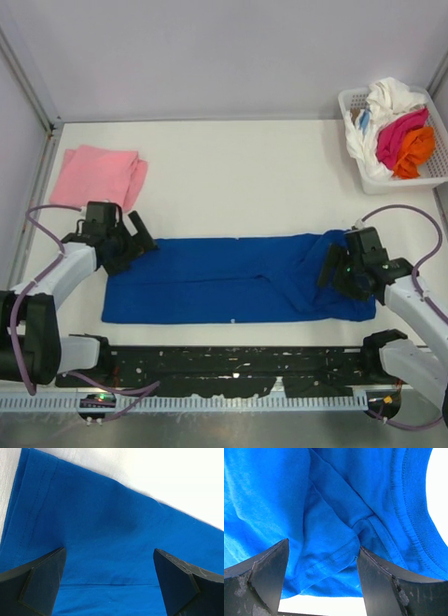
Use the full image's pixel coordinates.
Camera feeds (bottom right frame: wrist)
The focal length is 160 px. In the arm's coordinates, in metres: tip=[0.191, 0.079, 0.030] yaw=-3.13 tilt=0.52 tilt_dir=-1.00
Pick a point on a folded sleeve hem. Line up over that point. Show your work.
Folded sleeve hem: at (332, 558)
Where the gripper would land: (323, 543)
Gap right in the image: about 0.011 m
Gap up in the image: about -0.015 m
Image right, in the arm's axes = (cos(yaw), sin(yaw)) = (cos(-3.13), sin(-3.13)) = (-1.000, -0.012)
Image up, in the arm's axes = (-sin(yaw), cos(yaw)) = (0.012, -1.000)
Move = gap right * image right + gap up * image up = 0.011 * (-1.000, -0.012) + (-0.015) * (0.012, -1.000) = (-0.011, 0.015) m
Goal = tip + move = (0.191, 0.079) + (-0.011, 0.015) = (0.180, 0.094) m
Length of the move = sqrt((-0.011)^2 + 0.015^2) = 0.019 m
Lined up already (within 0.02 m)? 0.019 < 0.02, so yes
